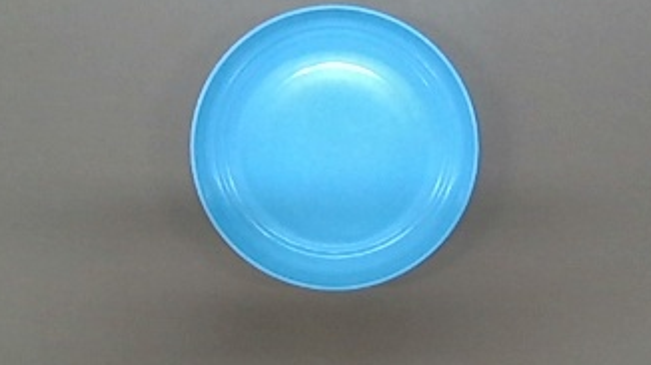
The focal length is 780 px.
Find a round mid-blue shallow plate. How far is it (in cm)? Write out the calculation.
Pixel: (336, 144)
Opposite edges: (192, 148), (478, 148)
Span in the image = 478 − 192 = 286 px
Physical span ≈ 19.6 cm
Depth = focal length × physical span / span in the image = 780 × 19.6 / 286 = 53.5 cm
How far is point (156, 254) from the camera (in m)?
0.57
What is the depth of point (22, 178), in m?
0.56
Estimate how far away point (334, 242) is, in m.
0.56
